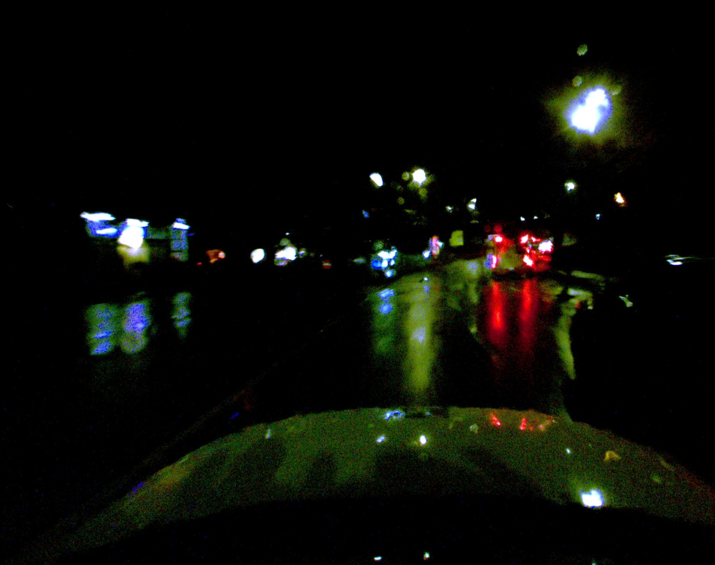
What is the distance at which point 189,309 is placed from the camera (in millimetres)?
12499

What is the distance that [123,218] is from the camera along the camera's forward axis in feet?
154

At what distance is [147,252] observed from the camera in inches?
1702

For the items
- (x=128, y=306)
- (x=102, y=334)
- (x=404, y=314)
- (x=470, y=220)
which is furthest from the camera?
(x=470, y=220)

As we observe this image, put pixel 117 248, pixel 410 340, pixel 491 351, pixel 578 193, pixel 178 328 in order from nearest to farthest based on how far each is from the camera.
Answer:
pixel 491 351 < pixel 410 340 < pixel 178 328 < pixel 578 193 < pixel 117 248

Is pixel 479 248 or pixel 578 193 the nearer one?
pixel 578 193

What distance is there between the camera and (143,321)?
10.1 metres

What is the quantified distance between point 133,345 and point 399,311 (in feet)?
20.0

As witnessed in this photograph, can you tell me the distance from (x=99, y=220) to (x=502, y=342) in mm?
38447

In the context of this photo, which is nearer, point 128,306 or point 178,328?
point 178,328

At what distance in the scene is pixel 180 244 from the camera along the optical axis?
48203 millimetres

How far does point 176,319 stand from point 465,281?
68.4 metres

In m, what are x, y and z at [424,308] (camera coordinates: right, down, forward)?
(2.07, 0.74, 11.42)

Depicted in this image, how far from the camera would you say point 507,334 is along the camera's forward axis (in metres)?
7.40

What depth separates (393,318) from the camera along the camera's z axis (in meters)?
9.43

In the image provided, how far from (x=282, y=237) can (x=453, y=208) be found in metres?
43.3

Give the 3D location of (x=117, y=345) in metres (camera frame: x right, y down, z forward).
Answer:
(-4.08, 1.06, 7.58)

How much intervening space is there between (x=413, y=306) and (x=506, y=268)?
17.7 m

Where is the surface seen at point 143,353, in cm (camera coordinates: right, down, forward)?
(-334, 111, 691)

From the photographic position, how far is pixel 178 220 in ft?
90.8

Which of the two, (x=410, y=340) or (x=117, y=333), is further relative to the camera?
(x=117, y=333)

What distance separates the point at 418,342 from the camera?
6993mm

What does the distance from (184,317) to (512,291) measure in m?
22.2
